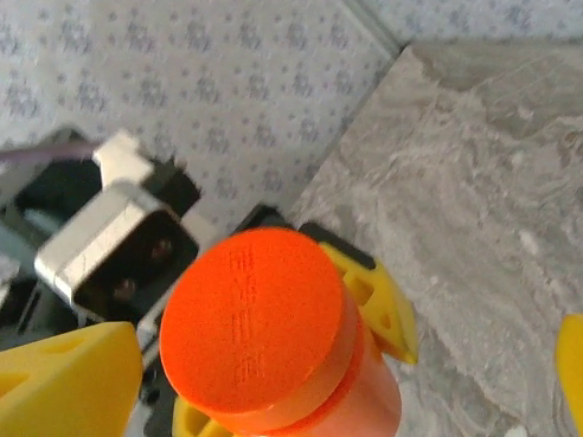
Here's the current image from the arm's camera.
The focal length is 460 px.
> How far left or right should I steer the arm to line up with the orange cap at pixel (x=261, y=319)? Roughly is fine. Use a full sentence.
The lateral shift required before the jaws line up with the orange cap at pixel (x=261, y=319) is 2 centimeters to the left.
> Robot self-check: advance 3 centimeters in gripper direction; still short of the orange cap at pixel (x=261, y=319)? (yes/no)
no
